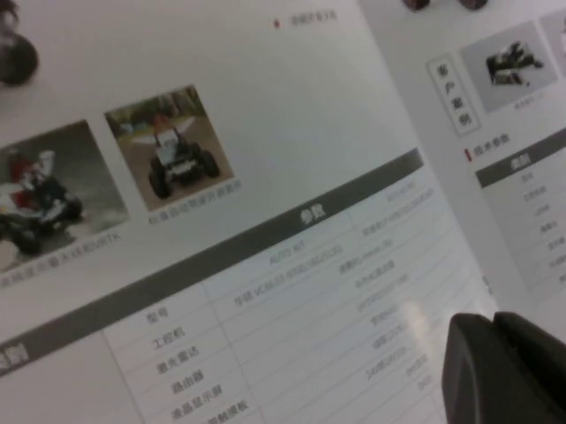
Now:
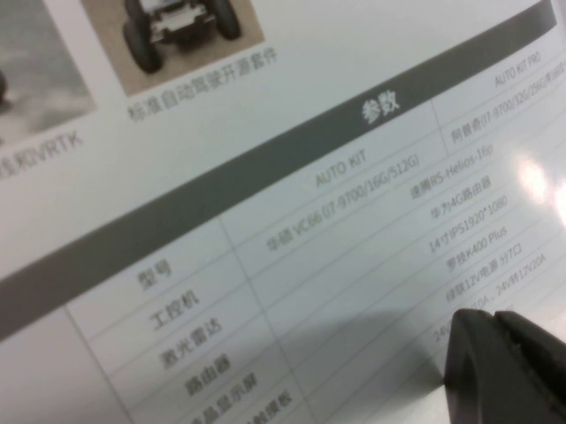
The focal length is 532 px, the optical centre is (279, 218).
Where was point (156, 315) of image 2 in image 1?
[156, 341]
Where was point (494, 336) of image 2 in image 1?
on the gripper
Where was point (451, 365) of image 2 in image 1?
on the gripper
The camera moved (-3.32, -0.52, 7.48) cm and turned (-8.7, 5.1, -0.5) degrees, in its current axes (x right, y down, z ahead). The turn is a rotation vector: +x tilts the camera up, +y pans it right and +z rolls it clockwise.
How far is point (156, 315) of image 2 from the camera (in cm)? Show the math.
In image 1: (156, 341)
Lens distortion: small
Corrected for the turn = (156, 341) rotated by (8.7, -5.1, 0.5) degrees = (108, 259)
Parallax in y = 259 - 315 = -56 px
Pixels from centre = 259 - 218 = 41 px
Depth = (focal length * move down - pixels from centre * move ahead) / parallax = (532 * (-0.52) - 41 * 7.48) / (-56) = (-276.64 - 306.68) / (-56) = -583.32 / (-56) = 10.4 cm
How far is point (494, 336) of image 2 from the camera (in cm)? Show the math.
In image 1: it moves with the camera, so can't triangulate
Depth ~ 9.7 cm
